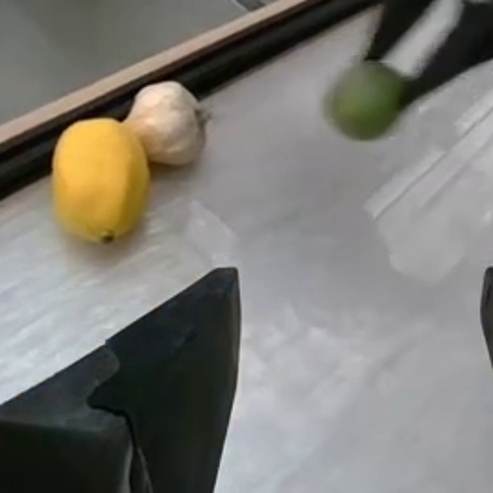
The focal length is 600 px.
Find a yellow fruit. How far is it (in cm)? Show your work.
Pixel: (102, 167)
Edges: (100, 119), (100, 240)
Apparent size = 240 - 119 = 121 px
Physical size ≈ 6.4 cm
Depth = focal length × physical size / apparent size = 600 × 6.4 / 121 = 31.7 cm
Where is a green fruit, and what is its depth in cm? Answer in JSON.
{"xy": [364, 104], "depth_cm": 31.0}
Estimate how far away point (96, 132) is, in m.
0.303
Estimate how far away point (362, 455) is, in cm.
29.0
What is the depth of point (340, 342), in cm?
32.1
